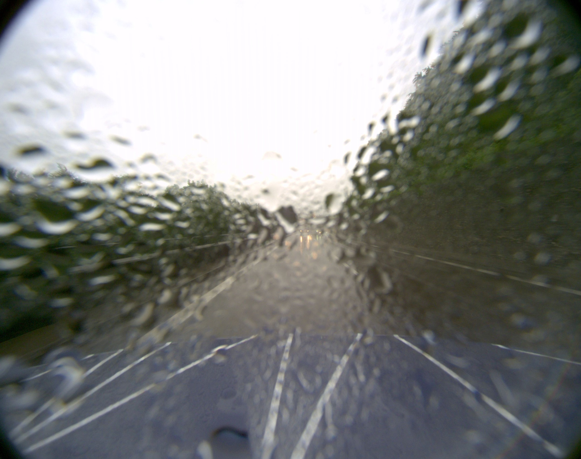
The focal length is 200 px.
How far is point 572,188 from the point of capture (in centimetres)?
601

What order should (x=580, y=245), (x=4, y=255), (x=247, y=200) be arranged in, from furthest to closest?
(x=247, y=200)
(x=4, y=255)
(x=580, y=245)

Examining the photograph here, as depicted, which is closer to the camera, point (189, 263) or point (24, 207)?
point (189, 263)

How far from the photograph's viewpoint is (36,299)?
2892 millimetres

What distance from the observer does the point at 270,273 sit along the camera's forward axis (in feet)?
25.3

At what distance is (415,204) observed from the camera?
1437cm

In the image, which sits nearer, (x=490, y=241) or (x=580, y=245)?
(x=580, y=245)

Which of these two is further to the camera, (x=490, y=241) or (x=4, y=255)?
(x=4, y=255)

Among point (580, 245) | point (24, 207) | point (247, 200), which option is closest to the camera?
point (580, 245)

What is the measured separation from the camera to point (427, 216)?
41.8 feet

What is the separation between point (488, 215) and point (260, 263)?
10124 mm

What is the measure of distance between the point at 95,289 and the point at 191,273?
128 inches

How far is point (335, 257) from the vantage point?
11110 mm

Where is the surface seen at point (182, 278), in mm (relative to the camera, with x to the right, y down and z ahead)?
(-3404, 1454, 6347)

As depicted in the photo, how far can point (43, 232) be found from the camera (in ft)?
44.8

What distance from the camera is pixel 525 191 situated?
285 inches

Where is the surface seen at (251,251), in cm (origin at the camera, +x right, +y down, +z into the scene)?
(-268, 131, 1369)

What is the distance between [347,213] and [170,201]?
94.5 ft

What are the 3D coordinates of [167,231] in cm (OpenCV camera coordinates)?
(-1629, -6, 2682)

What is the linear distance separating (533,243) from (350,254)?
23.6ft

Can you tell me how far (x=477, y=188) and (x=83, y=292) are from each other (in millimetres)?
13823

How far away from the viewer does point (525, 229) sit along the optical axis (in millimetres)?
6923

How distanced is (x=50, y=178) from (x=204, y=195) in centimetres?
1596
